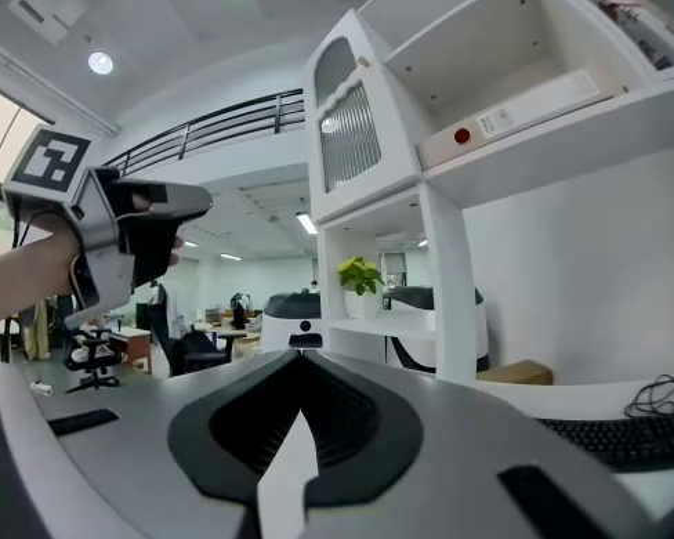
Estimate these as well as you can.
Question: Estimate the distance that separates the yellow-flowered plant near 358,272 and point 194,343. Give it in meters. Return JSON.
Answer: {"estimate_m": 1.32}

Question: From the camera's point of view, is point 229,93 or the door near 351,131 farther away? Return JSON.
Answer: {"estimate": "point 229,93"}

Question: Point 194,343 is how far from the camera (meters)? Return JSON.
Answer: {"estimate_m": 1.19}

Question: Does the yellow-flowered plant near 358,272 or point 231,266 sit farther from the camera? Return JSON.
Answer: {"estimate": "point 231,266"}

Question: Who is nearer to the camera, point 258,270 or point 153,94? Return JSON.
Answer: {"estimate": "point 153,94"}

